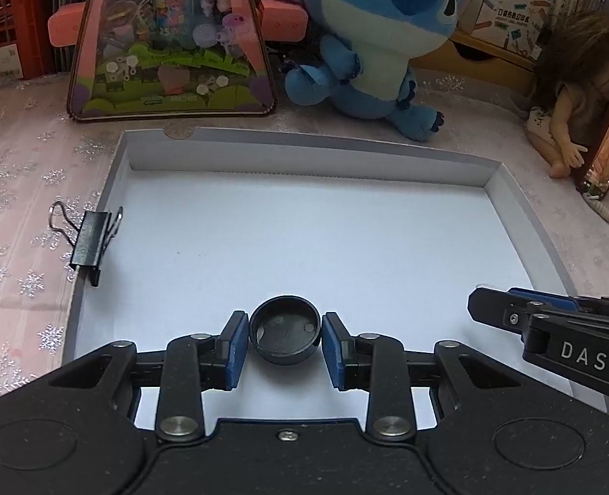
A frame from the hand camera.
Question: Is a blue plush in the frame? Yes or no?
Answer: Yes

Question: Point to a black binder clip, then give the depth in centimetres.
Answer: (x=93, y=243), 15.0 cm

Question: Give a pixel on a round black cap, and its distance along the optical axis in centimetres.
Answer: (x=285, y=338), 16.3 cm

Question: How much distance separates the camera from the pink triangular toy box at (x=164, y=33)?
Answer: 23.2 cm

